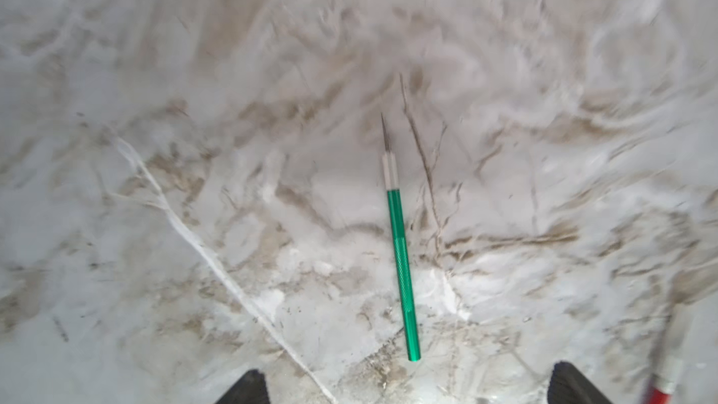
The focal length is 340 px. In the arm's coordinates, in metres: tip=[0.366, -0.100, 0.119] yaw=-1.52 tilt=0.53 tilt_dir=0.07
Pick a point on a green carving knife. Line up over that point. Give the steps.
Green carving knife: at (403, 255)
Where the gripper would land: (404, 296)
Offset right in the image ≈ -0.001 m
Offset up in the image ≈ 0.022 m
Image right, in the arm's axes = (cos(yaw), sin(yaw)) = (cos(-1.52), sin(-1.52)) = (0.051, -0.999)
Image up, in the arm's axes = (-sin(yaw), cos(yaw)) = (0.999, 0.051)
Move = offset right × image right + offset up × image up = -0.001 × (0.051, -0.999) + 0.022 × (0.999, 0.051) = (0.022, 0.002) m
Goal = tip + move = (0.366, -0.100) + (0.022, 0.002) = (0.388, -0.098) m
Length of the move = √(0.022² + 0.002²) = 0.022 m
Already lined up (within 0.02 m)? 0.022 ≥ 0.02, so no
